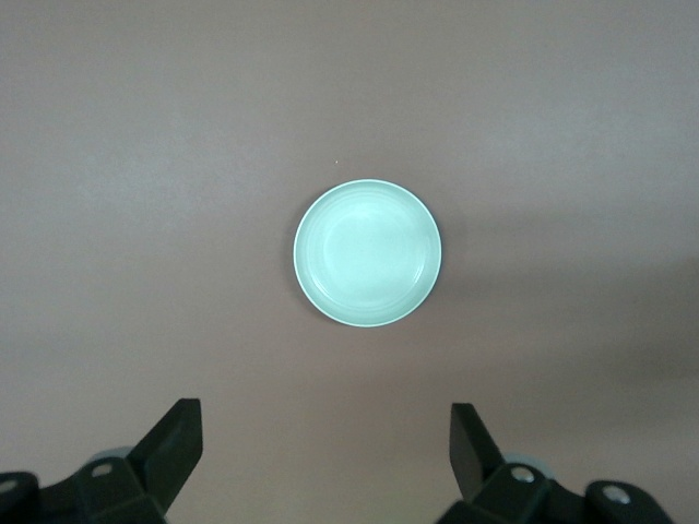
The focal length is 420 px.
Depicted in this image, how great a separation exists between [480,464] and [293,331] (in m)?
0.470

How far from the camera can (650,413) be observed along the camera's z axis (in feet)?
1.914

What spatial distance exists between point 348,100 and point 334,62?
0.047m

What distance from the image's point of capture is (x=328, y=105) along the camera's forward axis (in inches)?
20.13

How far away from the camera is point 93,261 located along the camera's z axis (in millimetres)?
543

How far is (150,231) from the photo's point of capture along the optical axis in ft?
1.760

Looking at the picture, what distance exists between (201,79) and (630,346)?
2.128ft

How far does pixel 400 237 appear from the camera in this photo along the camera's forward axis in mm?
540

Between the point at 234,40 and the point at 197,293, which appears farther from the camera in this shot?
the point at 197,293

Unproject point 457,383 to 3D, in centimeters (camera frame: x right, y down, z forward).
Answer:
(14.2, 15.7, 57.3)

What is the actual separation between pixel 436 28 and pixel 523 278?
325 millimetres

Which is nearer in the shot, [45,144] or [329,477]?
[45,144]

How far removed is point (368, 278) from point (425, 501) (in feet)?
1.106

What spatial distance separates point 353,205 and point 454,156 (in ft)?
0.458

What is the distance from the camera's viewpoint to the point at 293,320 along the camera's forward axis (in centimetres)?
56.0

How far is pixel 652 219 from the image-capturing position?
0.535 m

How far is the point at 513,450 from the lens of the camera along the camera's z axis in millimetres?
593

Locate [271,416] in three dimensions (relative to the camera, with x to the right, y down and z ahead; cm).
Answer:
(-11.1, 20.4, 58.0)

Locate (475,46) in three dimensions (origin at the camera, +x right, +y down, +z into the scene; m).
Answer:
(0.146, -0.263, 0.501)

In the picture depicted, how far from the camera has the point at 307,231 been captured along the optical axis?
20.89 inches
